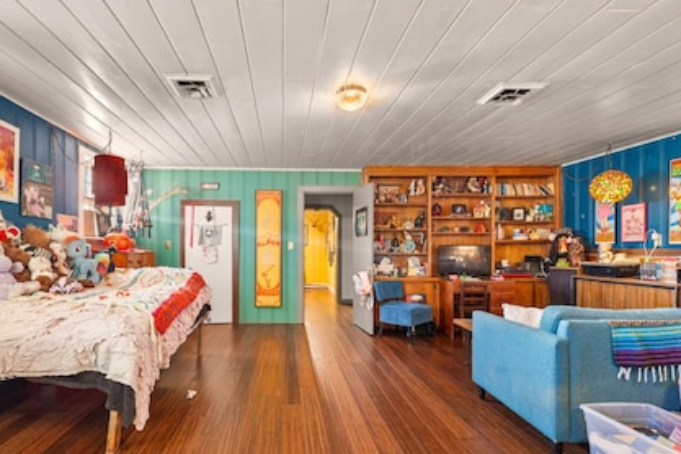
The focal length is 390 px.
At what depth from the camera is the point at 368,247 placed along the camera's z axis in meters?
5.23

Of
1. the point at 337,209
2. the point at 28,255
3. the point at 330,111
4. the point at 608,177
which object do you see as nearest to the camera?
the point at 28,255

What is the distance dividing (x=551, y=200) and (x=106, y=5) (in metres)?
5.90

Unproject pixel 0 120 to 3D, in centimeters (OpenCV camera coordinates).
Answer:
(-265, -83, 279)

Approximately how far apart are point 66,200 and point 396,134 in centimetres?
348

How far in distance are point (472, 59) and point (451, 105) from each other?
2.68ft

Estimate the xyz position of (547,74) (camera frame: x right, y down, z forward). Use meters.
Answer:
(1.36, -1.01, 2.94)

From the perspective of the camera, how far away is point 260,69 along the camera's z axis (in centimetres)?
261

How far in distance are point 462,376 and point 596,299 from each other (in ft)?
7.43

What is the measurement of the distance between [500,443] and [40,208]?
399 centimetres

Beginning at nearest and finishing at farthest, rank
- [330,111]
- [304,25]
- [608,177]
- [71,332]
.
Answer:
[71,332] < [304,25] < [330,111] < [608,177]

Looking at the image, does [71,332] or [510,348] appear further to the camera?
[510,348]

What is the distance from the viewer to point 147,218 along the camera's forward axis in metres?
4.91

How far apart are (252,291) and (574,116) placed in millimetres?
4241

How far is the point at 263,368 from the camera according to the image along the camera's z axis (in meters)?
3.43

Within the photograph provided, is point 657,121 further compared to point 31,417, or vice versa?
point 657,121

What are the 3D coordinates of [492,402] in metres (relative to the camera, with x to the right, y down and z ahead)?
(1.04, 1.25, 2.88)

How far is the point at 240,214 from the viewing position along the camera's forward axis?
5645 mm

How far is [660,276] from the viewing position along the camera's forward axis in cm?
419

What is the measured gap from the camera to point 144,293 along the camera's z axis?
2.69 metres

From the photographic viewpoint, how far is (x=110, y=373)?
176 cm

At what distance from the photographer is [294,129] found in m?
3.95
